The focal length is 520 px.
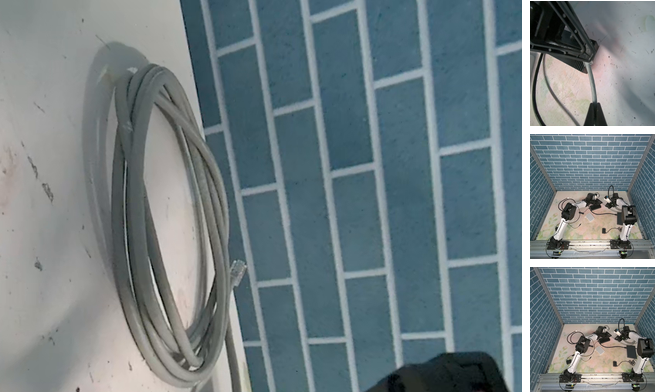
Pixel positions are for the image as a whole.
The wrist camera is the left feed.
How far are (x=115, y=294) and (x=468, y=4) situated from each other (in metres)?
0.374

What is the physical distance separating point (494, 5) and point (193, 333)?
0.331 m

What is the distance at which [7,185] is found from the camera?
0.180 metres

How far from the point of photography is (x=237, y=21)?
52.5 centimetres

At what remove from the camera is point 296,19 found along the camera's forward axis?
1.704ft

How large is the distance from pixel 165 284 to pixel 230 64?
0.949ft

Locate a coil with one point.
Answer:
(161, 237)

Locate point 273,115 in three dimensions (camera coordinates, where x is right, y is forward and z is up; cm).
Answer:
(0.5, 53.7, 6.6)

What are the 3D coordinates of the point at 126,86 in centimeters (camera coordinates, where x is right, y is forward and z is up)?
(-7.7, 30.4, 5.9)

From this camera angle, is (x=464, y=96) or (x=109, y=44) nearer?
(x=109, y=44)

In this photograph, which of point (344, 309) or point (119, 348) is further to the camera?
point (344, 309)

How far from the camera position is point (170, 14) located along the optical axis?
0.429m

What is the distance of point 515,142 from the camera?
1.701ft

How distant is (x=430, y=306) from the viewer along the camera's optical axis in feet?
1.807

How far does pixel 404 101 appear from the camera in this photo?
1.711 feet

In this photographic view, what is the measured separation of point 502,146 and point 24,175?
1.396 ft

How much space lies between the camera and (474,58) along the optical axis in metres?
0.511

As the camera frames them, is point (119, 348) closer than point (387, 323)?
Yes
